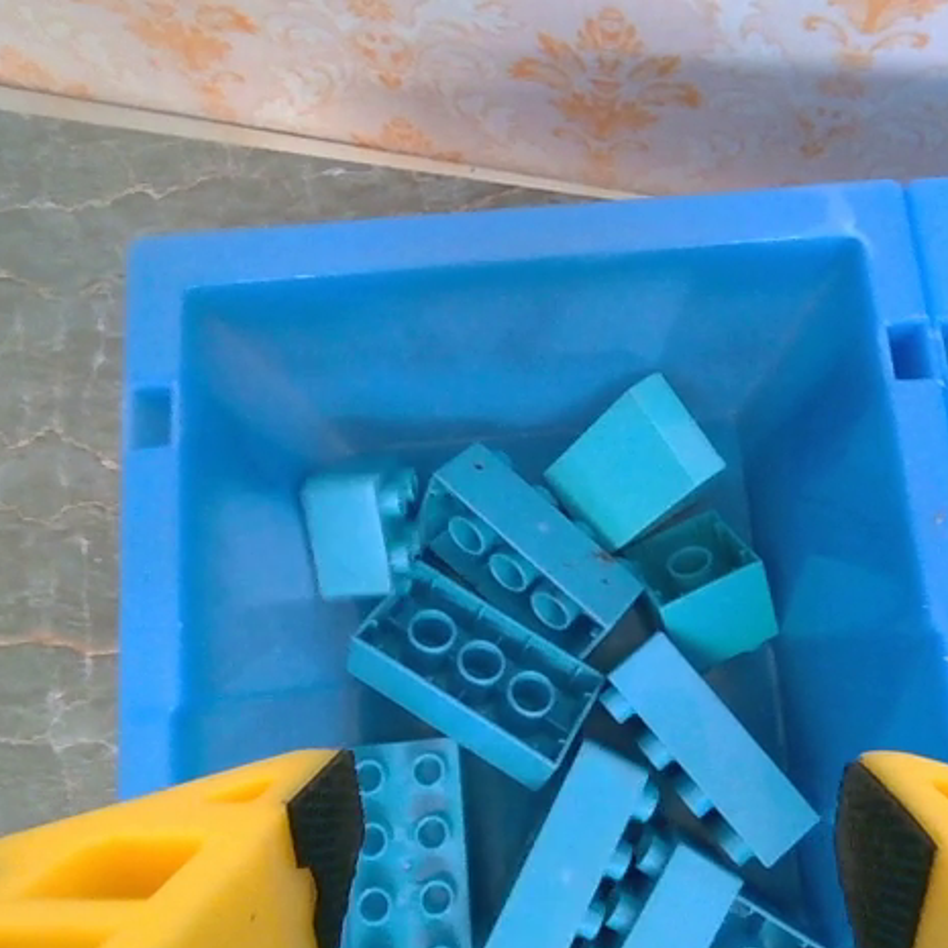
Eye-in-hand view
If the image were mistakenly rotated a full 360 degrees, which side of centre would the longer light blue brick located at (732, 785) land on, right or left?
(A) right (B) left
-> A
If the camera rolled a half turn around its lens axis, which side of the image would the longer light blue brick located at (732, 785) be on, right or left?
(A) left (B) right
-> A
